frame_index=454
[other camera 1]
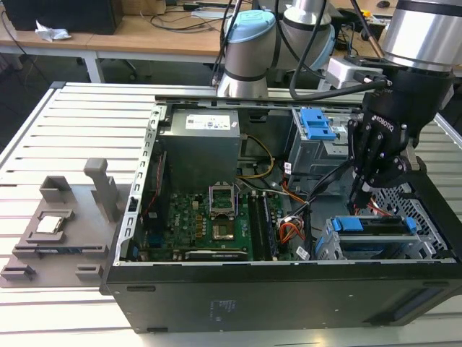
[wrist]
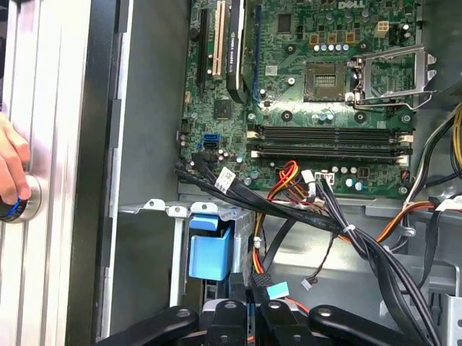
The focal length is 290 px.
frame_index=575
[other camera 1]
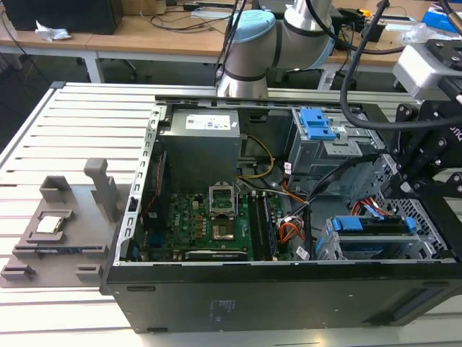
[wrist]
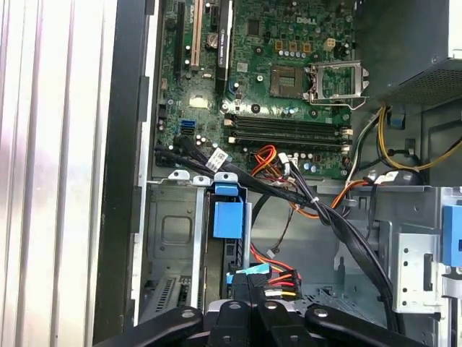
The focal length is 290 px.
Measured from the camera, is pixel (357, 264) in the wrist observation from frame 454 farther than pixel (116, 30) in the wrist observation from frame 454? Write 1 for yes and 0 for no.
1
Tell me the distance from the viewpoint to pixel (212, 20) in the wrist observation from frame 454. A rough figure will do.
Maybe 33 centimetres.
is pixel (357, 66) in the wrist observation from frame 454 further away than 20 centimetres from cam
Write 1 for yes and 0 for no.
1
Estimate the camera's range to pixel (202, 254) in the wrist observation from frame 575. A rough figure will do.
Its depth is about 21 centimetres.
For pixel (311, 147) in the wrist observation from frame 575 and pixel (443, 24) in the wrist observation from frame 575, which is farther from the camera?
That would be pixel (311, 147) in the wrist observation from frame 575.
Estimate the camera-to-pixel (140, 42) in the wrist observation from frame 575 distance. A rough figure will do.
Looks like 19 centimetres.
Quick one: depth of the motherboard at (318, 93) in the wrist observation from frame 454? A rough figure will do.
Roughly 30 centimetres from the viewpoint.
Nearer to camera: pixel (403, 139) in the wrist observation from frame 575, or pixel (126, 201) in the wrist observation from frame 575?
That's pixel (126, 201) in the wrist observation from frame 575.
